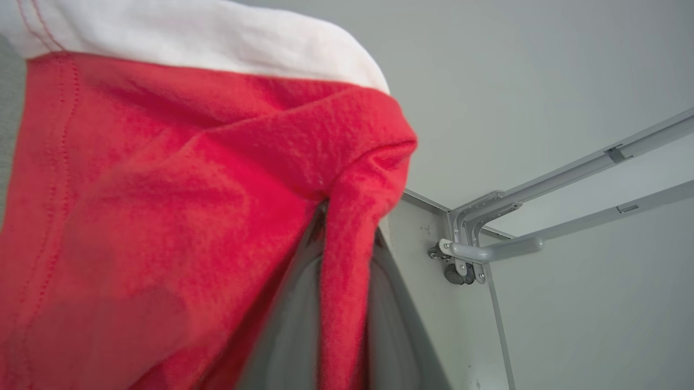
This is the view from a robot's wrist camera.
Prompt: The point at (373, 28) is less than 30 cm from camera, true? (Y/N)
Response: N

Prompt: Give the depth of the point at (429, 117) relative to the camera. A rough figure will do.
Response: Roughly 60 cm

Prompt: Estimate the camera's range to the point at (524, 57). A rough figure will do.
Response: Roughly 47 cm

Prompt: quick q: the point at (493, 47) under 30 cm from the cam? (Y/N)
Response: N

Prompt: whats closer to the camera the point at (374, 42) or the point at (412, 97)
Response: The point at (374, 42)

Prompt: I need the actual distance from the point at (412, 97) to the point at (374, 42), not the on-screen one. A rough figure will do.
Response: Roughly 15 cm

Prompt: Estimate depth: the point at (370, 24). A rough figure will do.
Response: Roughly 44 cm

